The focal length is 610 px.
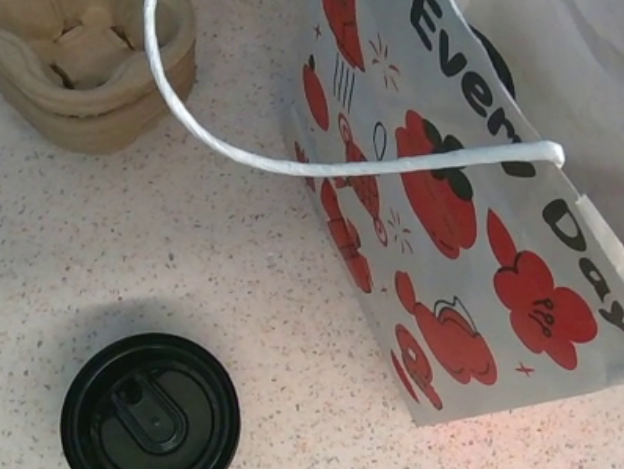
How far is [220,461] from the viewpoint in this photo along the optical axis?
0.990 ft

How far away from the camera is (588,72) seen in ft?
0.981

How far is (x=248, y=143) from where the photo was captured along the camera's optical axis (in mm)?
427

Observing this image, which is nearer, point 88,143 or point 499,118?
point 499,118

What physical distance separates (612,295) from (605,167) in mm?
183

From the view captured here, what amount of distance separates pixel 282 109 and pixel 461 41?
0.282 metres

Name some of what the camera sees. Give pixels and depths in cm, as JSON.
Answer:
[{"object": "brown cardboard cup carrier", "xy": [44, 7], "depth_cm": 36.0}, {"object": "low black lid", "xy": [152, 419], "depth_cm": 31.9}]

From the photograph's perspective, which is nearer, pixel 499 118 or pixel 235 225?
pixel 499 118

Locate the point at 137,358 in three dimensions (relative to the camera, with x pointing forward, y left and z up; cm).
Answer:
(31.8, 9.2, -6.6)

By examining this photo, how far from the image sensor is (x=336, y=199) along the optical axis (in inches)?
13.78

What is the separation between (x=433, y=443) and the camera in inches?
14.67

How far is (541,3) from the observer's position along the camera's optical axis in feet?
1.011

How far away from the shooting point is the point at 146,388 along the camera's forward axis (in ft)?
1.057

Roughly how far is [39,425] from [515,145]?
0.318 meters

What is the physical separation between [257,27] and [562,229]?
352 millimetres

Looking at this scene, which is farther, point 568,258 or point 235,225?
point 235,225

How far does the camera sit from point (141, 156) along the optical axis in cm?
41.4

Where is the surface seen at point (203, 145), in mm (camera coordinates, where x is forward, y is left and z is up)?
(423, 74, 60)
